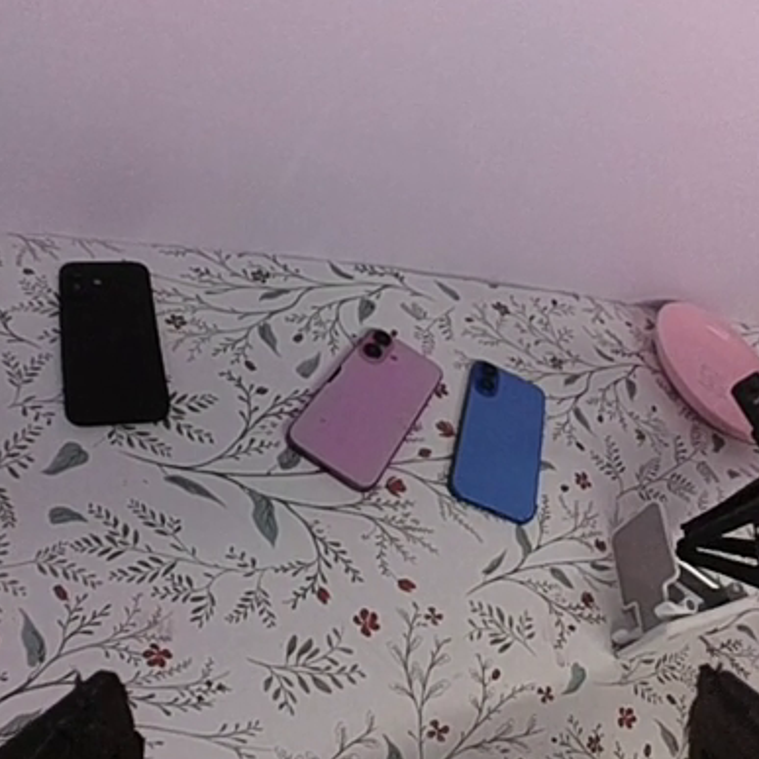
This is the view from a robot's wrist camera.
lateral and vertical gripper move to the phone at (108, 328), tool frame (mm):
left by 214 and down by 70
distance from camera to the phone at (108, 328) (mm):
441
